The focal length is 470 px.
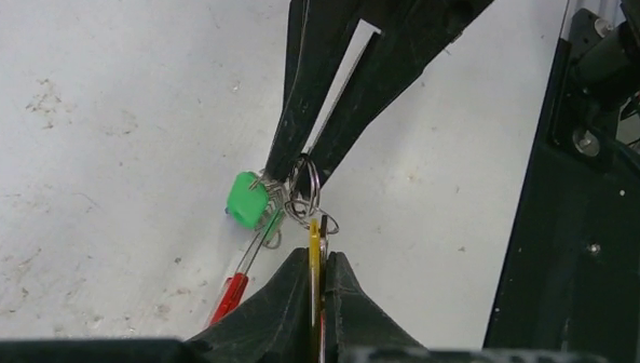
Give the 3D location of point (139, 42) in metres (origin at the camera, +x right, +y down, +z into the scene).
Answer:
(-0.134, -0.103, 0.358)

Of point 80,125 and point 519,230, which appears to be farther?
point 519,230

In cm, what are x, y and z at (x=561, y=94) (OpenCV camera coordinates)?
(23.9, -8.6, 45.5)

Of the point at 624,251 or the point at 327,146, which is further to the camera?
the point at 624,251

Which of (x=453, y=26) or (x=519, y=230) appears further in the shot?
(x=519, y=230)

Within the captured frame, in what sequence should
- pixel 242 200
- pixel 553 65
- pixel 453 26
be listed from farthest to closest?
pixel 553 65 → pixel 242 200 → pixel 453 26

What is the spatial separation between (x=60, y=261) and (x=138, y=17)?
0.630ft

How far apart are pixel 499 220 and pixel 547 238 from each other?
48 millimetres

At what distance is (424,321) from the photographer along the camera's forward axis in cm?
33.1

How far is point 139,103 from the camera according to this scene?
338mm

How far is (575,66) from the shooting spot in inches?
18.45

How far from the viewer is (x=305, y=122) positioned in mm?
154

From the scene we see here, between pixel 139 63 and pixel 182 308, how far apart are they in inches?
7.15

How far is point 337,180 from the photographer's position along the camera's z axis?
1.170 ft

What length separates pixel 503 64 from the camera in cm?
45.9

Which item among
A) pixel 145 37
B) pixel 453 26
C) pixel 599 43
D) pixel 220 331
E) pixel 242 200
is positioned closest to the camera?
pixel 220 331

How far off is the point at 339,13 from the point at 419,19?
23 millimetres

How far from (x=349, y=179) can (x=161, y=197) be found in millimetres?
136

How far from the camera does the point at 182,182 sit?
12.74 inches

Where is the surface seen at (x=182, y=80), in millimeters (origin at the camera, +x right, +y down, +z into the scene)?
(-101, -74, 355)

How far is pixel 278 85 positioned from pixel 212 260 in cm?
15.0

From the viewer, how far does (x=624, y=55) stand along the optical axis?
41.5 cm

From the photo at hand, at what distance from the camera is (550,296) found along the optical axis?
36.7 cm
